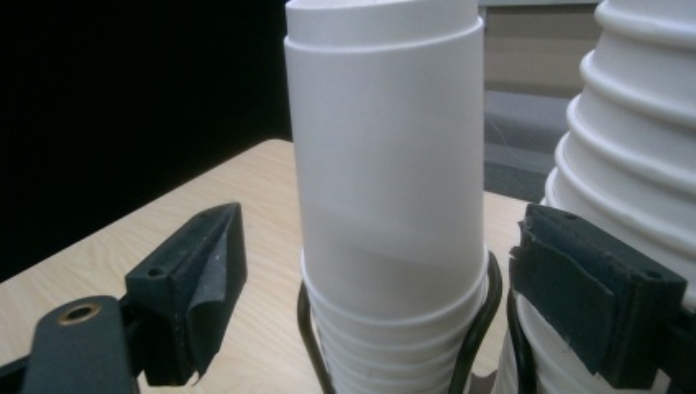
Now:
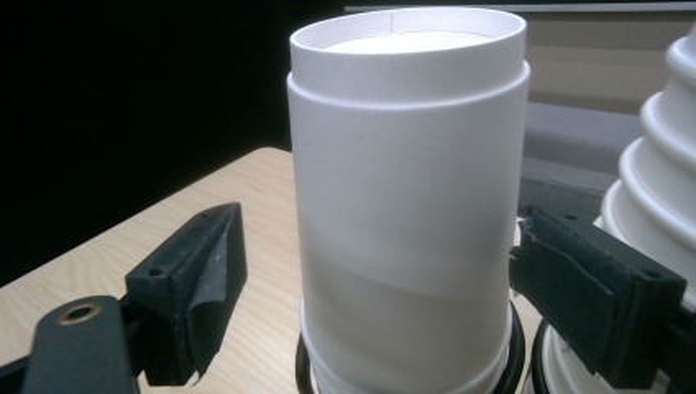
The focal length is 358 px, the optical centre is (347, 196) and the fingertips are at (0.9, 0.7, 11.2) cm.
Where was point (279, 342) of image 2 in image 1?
[285, 313]
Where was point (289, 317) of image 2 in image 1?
[295, 292]
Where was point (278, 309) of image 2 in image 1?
[284, 284]
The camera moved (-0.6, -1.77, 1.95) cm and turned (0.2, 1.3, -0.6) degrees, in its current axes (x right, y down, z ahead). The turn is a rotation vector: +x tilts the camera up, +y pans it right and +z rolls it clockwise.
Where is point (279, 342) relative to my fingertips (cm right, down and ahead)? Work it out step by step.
Match in image 1: (285, 313)
Lens distortion: small
With the camera's turn undone = (285, 313) rotated by (-0.2, -1.3, 0.6) degrees = (275, 314)
Disparity in y = 314 - 342 = -28 px
Pixels from centre = 314 - 196 = 118 px
Depth = (focal length * move down - pixels from centre * move ahead) / disparity = (358 * (-1.77) - 118 * 1.95) / (-28) = (-633.66 - 230.1) / (-28) = -863.76 / (-28) = 30.8 cm
Right of the camera = (x - centre x) * depth / focal length = (279 - 347) * 30.8 / 358 = -5.9 cm
Down from the camera = (y - centre y) * depth / focal length = (342 - 196) * 30.8 / 358 = 12.6 cm
From the fingertips = (right, down, depth) - fingertips = (-5.9, 12.6, 30.8) - (0.9, 0.7, 11.2) = (-6.8, 11.9, 19.6) cm
Would closing now pinch that exact spot? no
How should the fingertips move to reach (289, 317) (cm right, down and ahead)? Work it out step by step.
Match in image 1: (295, 292)
Lens distortion: small
With the camera's turn undone = (295, 292) rotated by (-0.2, -1.3, 0.6) degrees = (286, 293)
Disparity in y = 293 - 317 = -24 px
Pixels from centre = 293 - 196 = 97 px
Depth = (focal length * move down - pixels from centre * move ahead) / disparity = (358 * (-1.77) - 97 * 1.95) / (-24) = (-633.66 - 189.15) / (-24) = -822.81 / (-24) = 34.3 cm
Right of the camera = (x - centre x) * depth / focal length = (289 - 347) * 34.3 / 358 = -5.6 cm
Down from the camera = (y - centre y) * depth / focal length = (317 - 196) * 34.3 / 358 = 11.6 cm
From the fingertips = (right, down, depth) - fingertips = (-5.6, 11.6, 34.3) - (0.9, 0.7, 11.2) = (-6.5, 10.9, 23.1) cm
Would closing now pinch that exact spot? no
